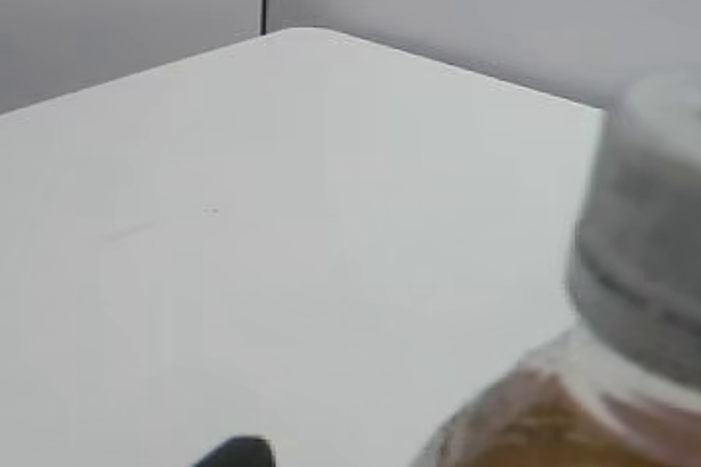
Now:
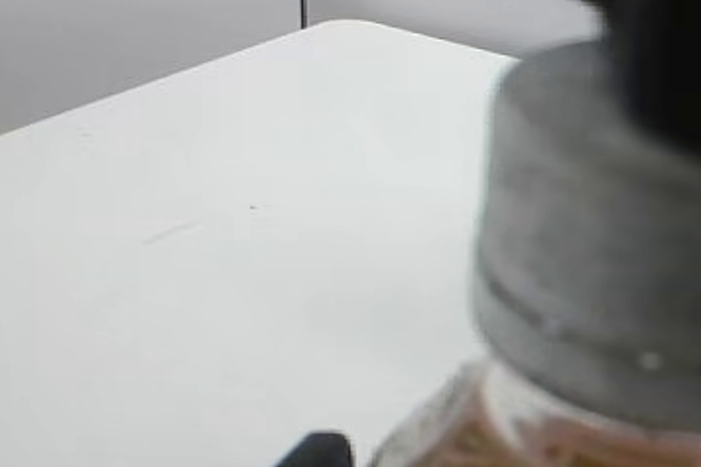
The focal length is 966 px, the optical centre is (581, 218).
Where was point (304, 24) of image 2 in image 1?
[264, 30]
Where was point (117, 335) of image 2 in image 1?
[84, 333]
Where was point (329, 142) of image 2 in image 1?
[295, 149]
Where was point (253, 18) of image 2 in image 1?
[215, 22]
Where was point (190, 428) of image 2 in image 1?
[160, 427]
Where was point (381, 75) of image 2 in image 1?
[345, 85]
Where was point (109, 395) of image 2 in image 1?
[77, 391]
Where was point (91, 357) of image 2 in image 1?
[58, 354]
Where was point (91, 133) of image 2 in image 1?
[52, 129]
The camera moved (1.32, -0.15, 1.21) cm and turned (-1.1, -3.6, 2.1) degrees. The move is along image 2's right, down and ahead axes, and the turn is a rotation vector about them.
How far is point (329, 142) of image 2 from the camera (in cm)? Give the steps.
In image 1: (295, 149)
Lens distortion: small
With the camera's turn undone = (295, 149) rotated by (1.1, 3.6, -2.1) degrees = (357, 141)
Disparity in x = 357 − 329 = 28 px
Pixels from centre = 357 − 581 = -224 px
Depth = (focal length × move right − pixels from centre × move ahead) ÷ disparity = (966 × 1.32 − (-224) × 1.21) ÷ 28 = (1275.12 − (-271.04)) ÷ 28 = 1546.16 ÷ 28 = 55.2 cm
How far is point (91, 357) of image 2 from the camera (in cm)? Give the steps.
In image 1: (58, 354)
Lens distortion: small
With the camera's turn undone = (58, 354) rotated by (1.1, 3.6, -2.1) degrees = (140, 349)
Disparity in x = 140 − 91 = 49 px
Pixels from centre = 140 − 581 = -441 px
Depth = (focal length × move right − pixels from centre × move ahead) ÷ disparity = (966 × 1.32 − (-441) × 1.21) ÷ 49 = (1275.12 − (-533.61)) ÷ 49 = 1808.73 ÷ 49 = 36.9 cm
